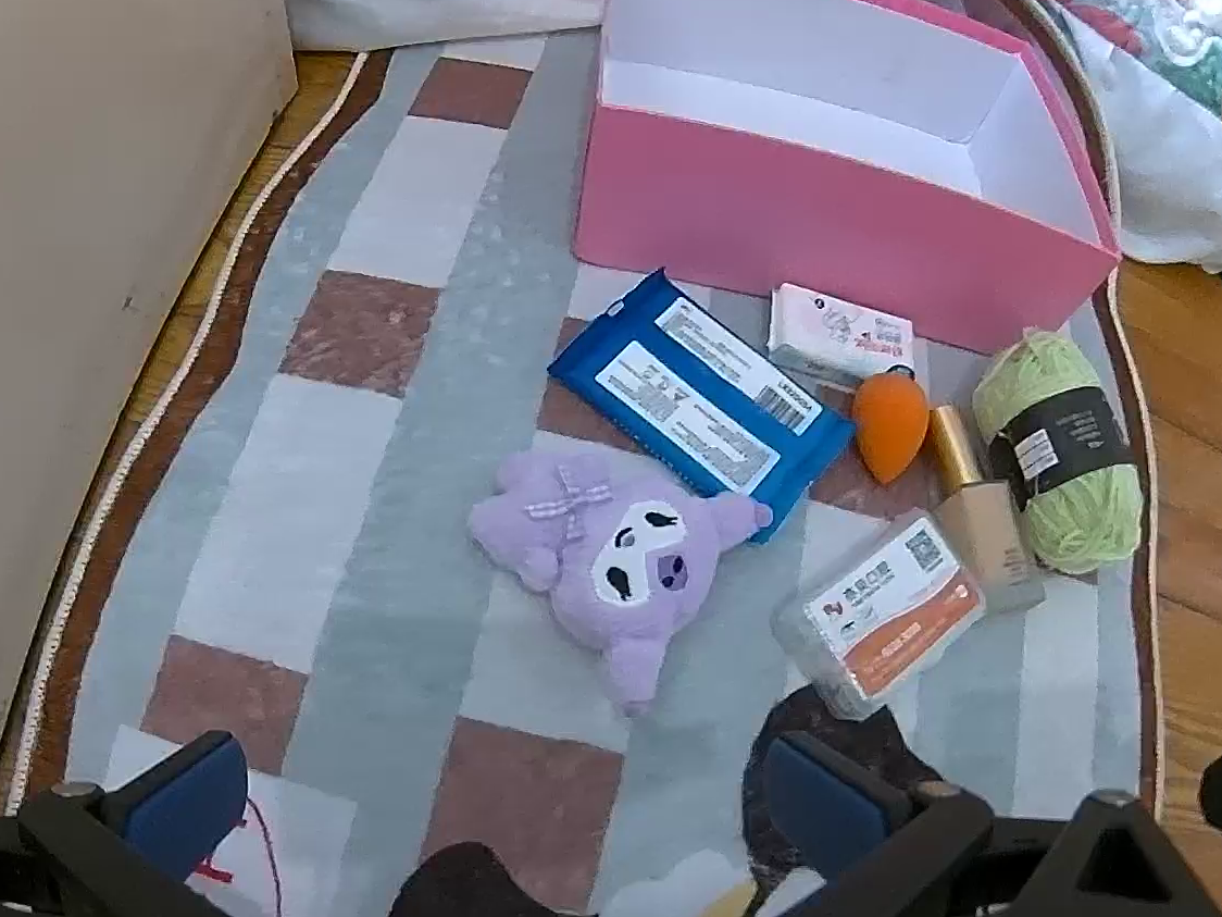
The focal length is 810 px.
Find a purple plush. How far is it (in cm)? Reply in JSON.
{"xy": [626, 559], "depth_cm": 31.4}
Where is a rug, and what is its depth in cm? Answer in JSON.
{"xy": [282, 579], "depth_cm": 34.3}
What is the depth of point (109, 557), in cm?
34.4
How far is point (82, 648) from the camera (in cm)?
32.8
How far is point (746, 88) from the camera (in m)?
0.469
